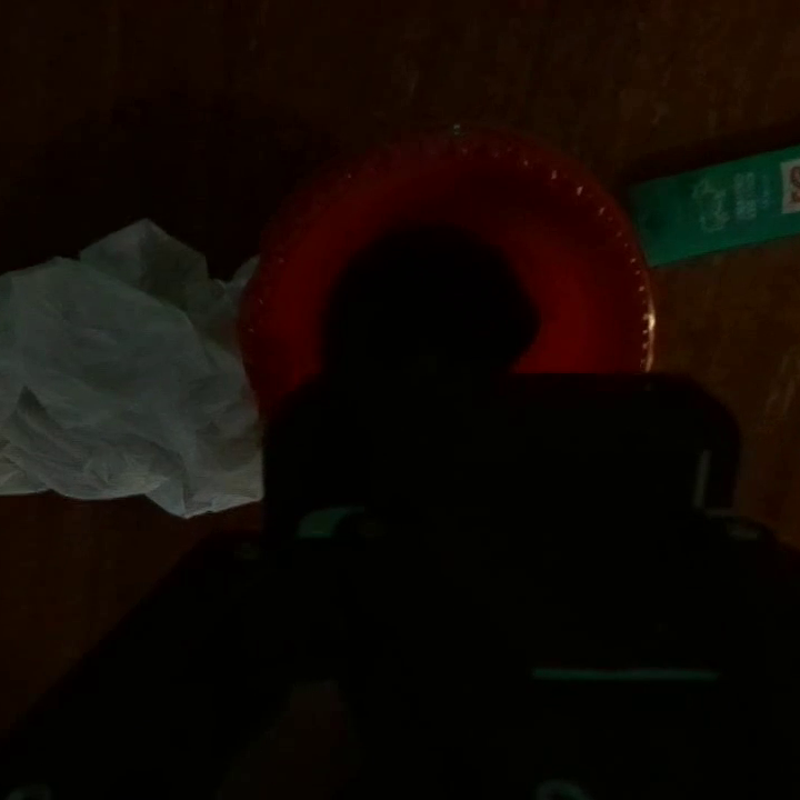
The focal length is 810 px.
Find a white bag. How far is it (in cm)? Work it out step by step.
Location: (83, 401)
Endpoints: (71, 496), (89, 246)
Span in the image = √((89 - 71)² + (496 - 246)²) = 251 px
Physical span ≈ 10.0 cm
Distance = focal length · physical span / span in the image = 810 · 10.0 / 251 = 32.3 cm
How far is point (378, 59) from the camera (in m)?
0.300
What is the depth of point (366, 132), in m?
0.308
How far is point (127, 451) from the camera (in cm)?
32.4
